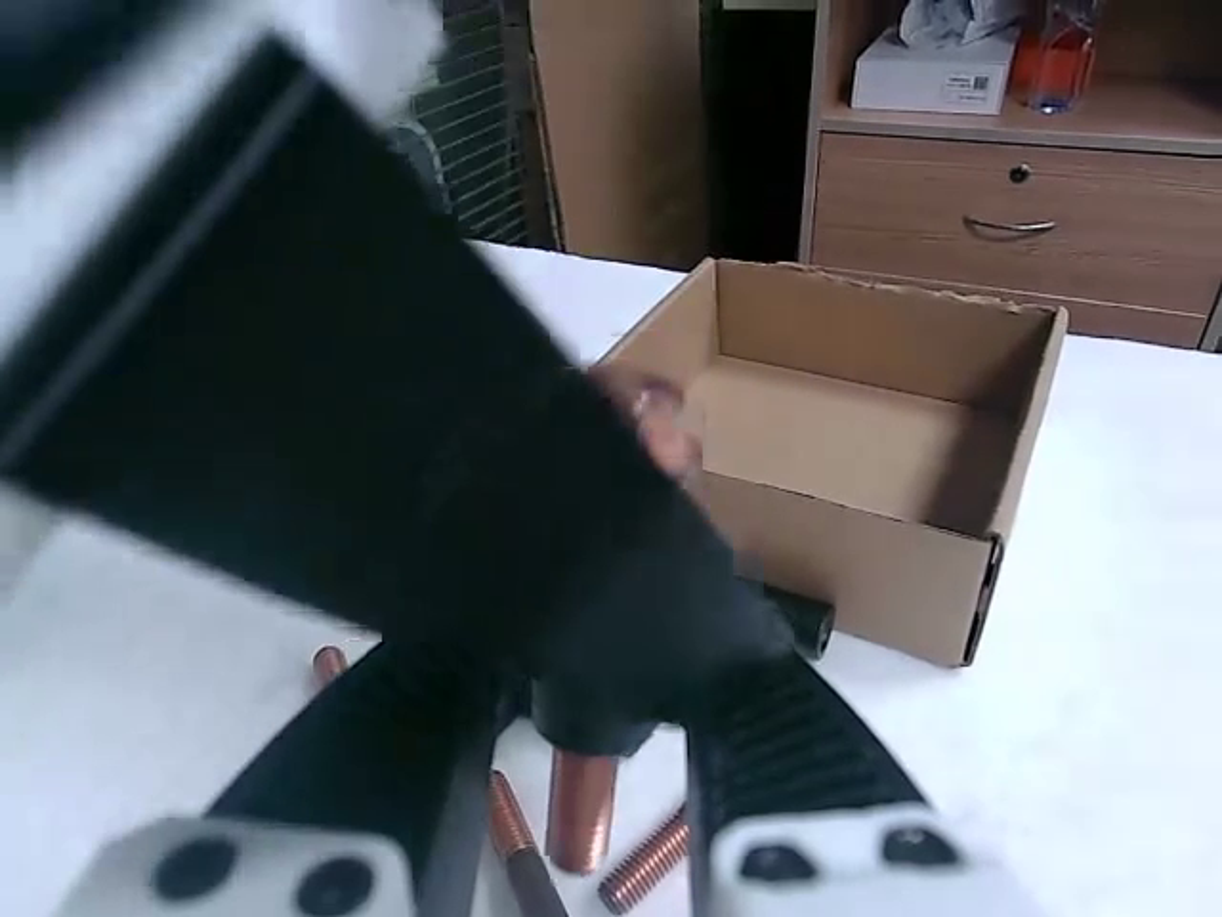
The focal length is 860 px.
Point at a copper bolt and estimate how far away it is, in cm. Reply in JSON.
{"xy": [583, 782], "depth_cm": 13.7}
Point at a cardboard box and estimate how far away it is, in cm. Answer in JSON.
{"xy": [871, 415], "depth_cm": 37.4}
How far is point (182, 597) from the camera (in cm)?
30.7
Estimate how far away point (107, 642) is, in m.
0.290
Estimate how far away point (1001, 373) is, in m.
0.362
